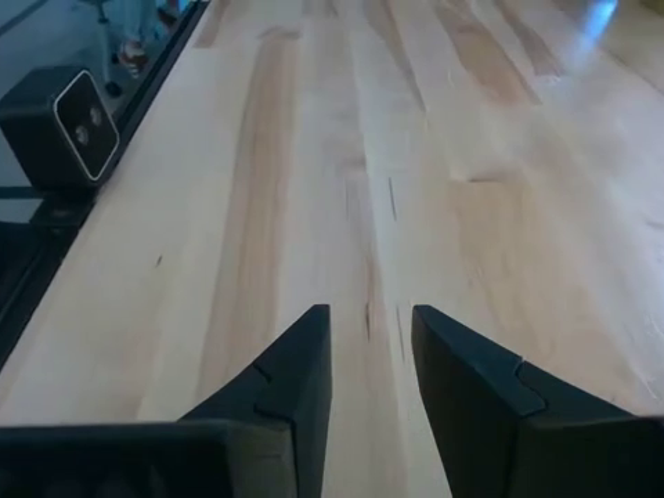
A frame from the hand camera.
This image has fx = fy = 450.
> How far into the scene is pixel x=368, y=199, counting from the camera in cm? Tell me briefly.
23.3 cm, roughly.
> pixel x=6, y=342 vs pixel x=399, y=83, which is further away
Tell me briefly.
Pixel x=399, y=83 is the farther one.
> Let me know the depth of pixel x=202, y=22. Report lengths in cm. Tell me briefly.
Estimated at 41.6 cm.
> Give the depth of pixel x=69, y=33 relative to the camera. Report lengths in cm. Tell me briefly.
Its depth is about 225.5 cm.
> What's the 3D distance pixel x=368, y=199 to pixel x=6, y=342 in cm? Tell me briefly.
About 16.5 cm, straight-line.
> Can you tell if pixel x=542, y=320 is more than 40 cm away from the camera? Yes or no?
no
> If I'm looking through this camera, how far away is pixel x=321, y=285 in cm? Tell me briefly.
That's 19.1 cm.
> Between pixel x=69, y=33 and pixel x=321, y=285, what's the distance in cm? Tell me briefly.
Estimated: 267.3 cm.
